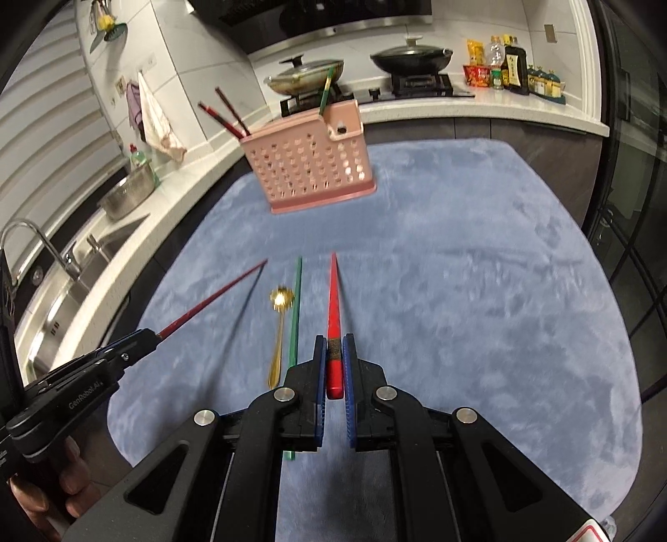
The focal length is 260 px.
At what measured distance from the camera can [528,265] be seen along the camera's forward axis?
0.232 metres

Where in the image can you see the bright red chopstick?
(334, 292)

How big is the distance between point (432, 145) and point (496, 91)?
651 millimetres

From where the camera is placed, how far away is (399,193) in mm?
378

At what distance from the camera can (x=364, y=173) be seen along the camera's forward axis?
1.225ft

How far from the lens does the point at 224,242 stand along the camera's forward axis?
424 millimetres

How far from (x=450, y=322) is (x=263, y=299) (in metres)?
0.211

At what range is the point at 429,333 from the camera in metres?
0.221

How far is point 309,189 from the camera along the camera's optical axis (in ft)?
1.289

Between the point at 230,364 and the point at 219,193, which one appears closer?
the point at 230,364

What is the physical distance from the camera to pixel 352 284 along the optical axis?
0.284 metres

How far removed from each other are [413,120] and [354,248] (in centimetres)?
55.9

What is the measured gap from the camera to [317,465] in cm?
16.9

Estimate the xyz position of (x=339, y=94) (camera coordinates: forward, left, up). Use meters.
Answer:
(0.898, -0.017, 0.798)

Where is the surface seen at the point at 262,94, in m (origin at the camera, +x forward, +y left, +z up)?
(1.073, 0.383, 0.985)

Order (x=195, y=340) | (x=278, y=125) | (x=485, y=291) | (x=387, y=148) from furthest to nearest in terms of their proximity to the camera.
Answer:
(x=387, y=148) > (x=278, y=125) > (x=195, y=340) > (x=485, y=291)

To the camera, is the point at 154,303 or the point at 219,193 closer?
the point at 154,303

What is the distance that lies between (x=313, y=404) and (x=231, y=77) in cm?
127.9
